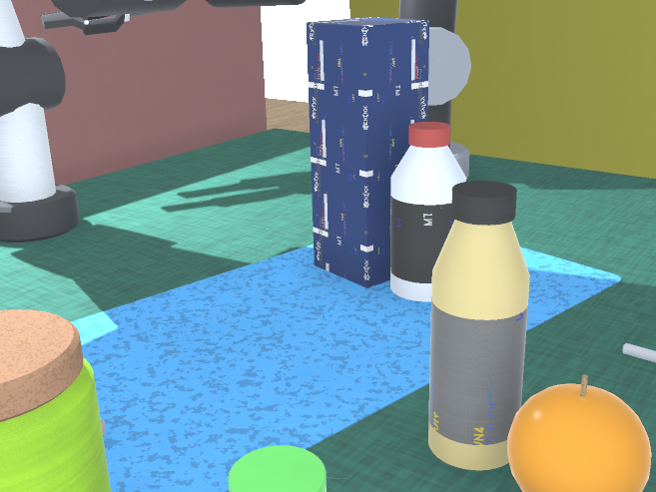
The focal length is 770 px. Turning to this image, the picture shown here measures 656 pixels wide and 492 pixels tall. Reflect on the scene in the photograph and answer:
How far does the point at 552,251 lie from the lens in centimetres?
67.6

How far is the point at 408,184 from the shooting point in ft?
1.827

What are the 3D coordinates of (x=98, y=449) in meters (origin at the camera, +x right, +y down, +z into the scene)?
(-0.094, 0.083, 0.317)

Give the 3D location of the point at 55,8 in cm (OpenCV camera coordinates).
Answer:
(-31.6, -27.6, 90.2)

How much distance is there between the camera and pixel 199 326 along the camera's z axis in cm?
55.2

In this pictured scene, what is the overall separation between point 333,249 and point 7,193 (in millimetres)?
329

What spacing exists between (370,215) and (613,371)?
8.23 inches

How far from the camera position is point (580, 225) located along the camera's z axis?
74.2cm

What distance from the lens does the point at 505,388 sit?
37.6 cm

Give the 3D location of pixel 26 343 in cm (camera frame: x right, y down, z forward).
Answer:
(-11.7, 3.8, 30.3)

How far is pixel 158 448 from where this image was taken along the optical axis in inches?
16.31

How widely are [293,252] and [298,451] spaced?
1.182 feet

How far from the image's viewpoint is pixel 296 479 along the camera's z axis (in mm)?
319

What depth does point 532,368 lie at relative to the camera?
0.485 metres

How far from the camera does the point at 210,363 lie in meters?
0.501

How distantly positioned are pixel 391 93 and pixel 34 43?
361 millimetres
